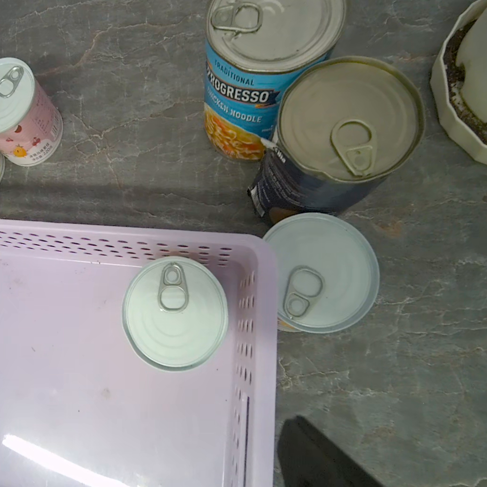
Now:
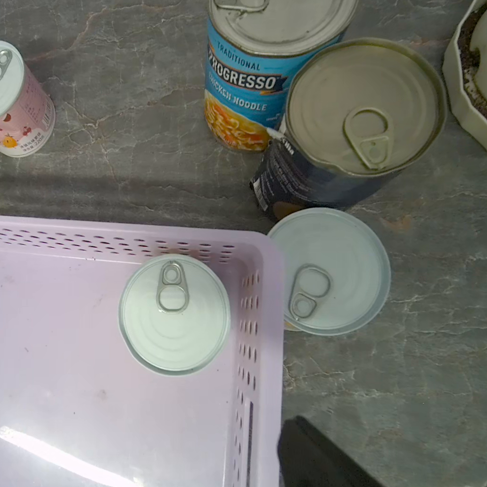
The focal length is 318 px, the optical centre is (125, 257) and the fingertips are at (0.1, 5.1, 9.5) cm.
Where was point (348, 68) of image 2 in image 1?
[335, 83]
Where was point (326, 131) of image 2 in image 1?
[315, 141]
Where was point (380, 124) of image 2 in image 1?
[365, 134]
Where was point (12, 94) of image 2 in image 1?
[23, 108]
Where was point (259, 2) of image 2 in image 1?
[252, 24]
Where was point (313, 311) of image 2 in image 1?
[306, 310]
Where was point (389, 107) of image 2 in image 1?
[372, 119]
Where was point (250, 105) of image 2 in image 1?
[246, 117]
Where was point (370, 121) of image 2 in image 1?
[355, 132]
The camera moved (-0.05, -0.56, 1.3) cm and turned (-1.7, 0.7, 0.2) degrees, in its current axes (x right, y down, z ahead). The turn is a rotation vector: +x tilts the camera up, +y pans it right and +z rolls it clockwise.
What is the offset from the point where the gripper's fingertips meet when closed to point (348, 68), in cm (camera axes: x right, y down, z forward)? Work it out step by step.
Match in image 1: (335, 83)
Lens distortion: small
Without the rotation = (335, 83) rotated by (1.7, -0.7, -0.2) degrees = (332, 71)
Parallax in x = 332 − 348 = -16 px
Pixels from centre = 332 − 125 = 207 px
Depth = (focal length × move right − pixels from centre × move ahead) ÷ parallax = (318 × (-0.05) − 207 × 1.3) ÷ (-16) = (-15.9 − 269.1) ÷ (-16) = -285 ÷ (-16) = 17.8 cm
Right of the camera ≈ 12.5 cm
Down from the camera ≈ -9.9 cm
From the fingertips = (right, down, depth) − fingertips = (12.5, -9.9, 17.8) − (0.1, 5.1, 9.5) = (12.4, -15.0, 8.3) cm
If I closed now, would that point be between the fingertips? no
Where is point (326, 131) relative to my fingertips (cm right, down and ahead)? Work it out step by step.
Match in image 1: (315, 141)
Lens distortion: small
Without the rotation = (315, 141) rotated by (1.7, -0.7, -0.2) degrees = (311, 130)
Parallax in x = 311 − 326 = -15 px
Pixels from centre = 311 − 125 = 186 px
Depth = (focal length × move right − pixels from centre × move ahead) ÷ parallax = (318 × (-0.05) − 186 × 1.3) ÷ (-15) = (-15.9 − 241.8) ÷ (-15) = -257.7 ÷ (-15) = 17.2 cm
Right of the camera ≈ 10.9 cm
Down from the camera ≈ -6.4 cm
From the fingertips = (right, down, depth) − fingertips = (10.9, -6.4, 17.2) − (0.1, 5.1, 9.5) = (10.8, -11.5, 7.7) cm
If I closed now, would that point be between the fingertips? no
